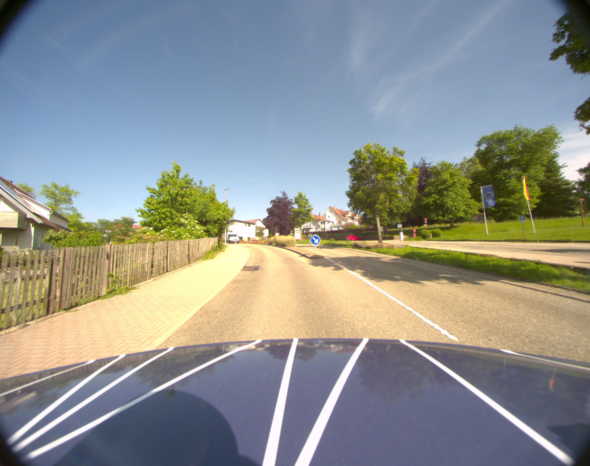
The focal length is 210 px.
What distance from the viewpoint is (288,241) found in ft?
71.8

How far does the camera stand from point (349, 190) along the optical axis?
64.0ft

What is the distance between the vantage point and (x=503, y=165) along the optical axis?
159 feet

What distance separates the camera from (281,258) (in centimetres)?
1363

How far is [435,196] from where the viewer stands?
39556mm

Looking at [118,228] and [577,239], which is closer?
[577,239]

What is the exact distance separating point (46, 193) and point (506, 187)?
101922mm

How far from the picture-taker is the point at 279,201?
75971 mm

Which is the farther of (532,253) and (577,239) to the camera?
(577,239)

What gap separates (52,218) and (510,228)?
68834 millimetres

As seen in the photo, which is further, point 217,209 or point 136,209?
point 217,209

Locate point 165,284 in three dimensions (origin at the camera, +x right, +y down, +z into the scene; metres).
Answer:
(-4.34, 1.64, 6.85)

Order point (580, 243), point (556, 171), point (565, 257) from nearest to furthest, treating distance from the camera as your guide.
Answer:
point (565, 257), point (580, 243), point (556, 171)

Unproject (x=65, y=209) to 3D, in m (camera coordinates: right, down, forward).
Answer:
(-51.15, -5.73, 45.98)

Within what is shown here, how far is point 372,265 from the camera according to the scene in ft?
33.8

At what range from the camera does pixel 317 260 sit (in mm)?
12104

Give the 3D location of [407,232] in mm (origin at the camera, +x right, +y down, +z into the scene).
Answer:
(25307, -672, 46945)

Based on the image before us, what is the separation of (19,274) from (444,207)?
5500 cm

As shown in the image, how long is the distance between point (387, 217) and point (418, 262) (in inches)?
1425

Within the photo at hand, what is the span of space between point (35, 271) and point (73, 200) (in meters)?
70.2

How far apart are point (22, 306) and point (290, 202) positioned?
77.0m

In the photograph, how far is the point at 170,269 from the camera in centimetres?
804

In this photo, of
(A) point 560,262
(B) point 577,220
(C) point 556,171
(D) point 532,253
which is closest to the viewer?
(A) point 560,262
